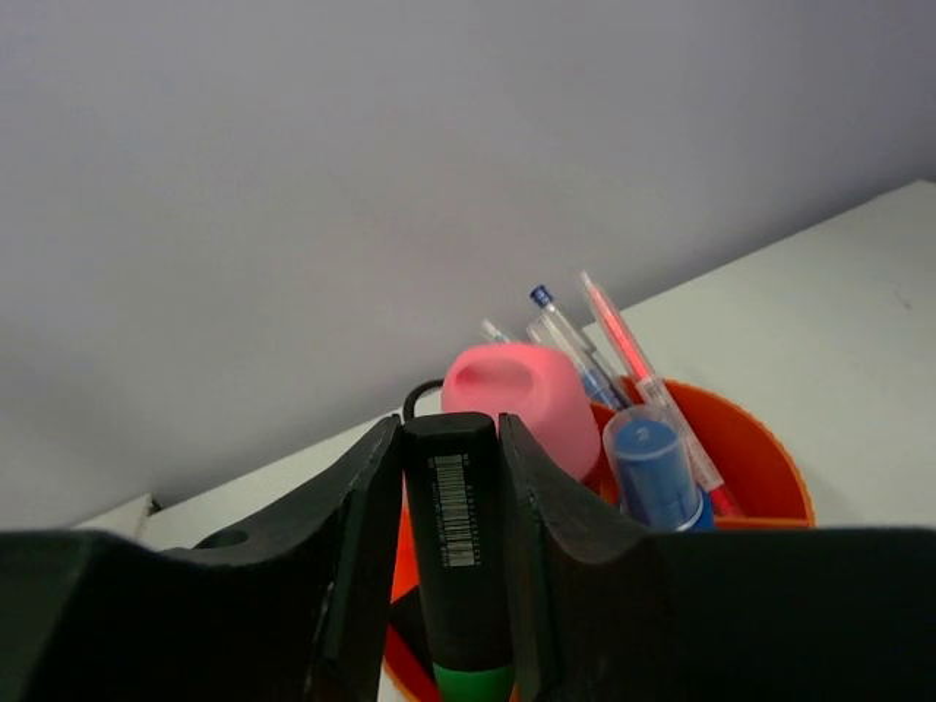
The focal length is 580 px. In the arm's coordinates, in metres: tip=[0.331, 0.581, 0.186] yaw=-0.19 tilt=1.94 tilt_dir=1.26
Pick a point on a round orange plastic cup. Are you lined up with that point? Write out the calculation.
Round orange plastic cup: pixel (762, 476)
Where the gripper would land, going straight down: (450, 430)
Error right in the image: about 0.085 m
Error up in the image: about 0.026 m, ignoring height (the point only appears below the landing spot because of the viewpoint)
Image right, in the arm's axes = (cos(yaw), sin(yaw)) = (cos(-0.19), sin(-0.19)) = (0.982, -0.189)
Image up, in the arm's axes = (-sin(yaw), cos(yaw)) = (0.189, 0.982)
Move = error right * image right + error up * image up = 0.085 * (0.982, -0.189) + 0.026 * (0.189, 0.982) = (0.088, 0.009) m
Goal = tip + move = (0.331, 0.581) + (0.088, 0.009) = (0.419, 0.590) m
Distance to move = sqrt(0.088^2 + 0.009^2) = 0.088 m
Lined up (within 0.02 m)? 0.088 >= 0.02, so no
